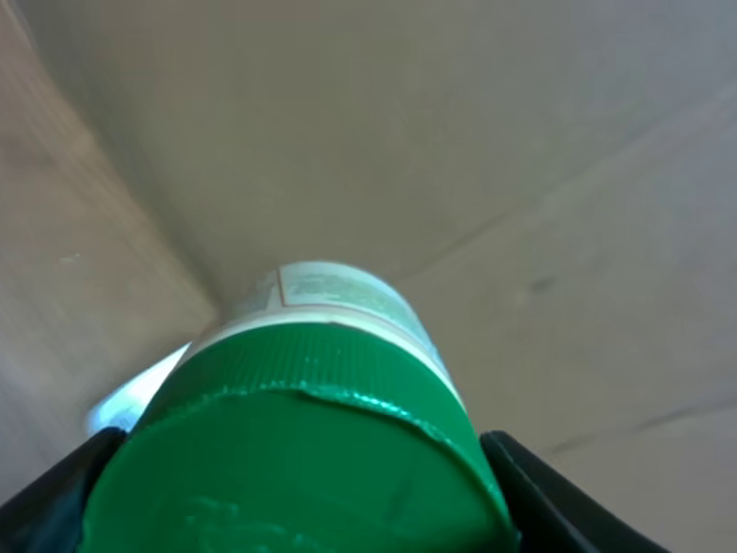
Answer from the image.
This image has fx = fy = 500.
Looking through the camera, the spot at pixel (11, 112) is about 14.1 inches away.
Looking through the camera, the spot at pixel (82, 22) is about 15.8 inches away.
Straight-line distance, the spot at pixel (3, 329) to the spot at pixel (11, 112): 7.2 inches.
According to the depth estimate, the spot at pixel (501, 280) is 12.4 inches from the camera.
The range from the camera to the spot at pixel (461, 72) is 11.1 inches.
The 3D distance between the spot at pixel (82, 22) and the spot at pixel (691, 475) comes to 21.8 inches.
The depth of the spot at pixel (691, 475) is 12.0 inches.
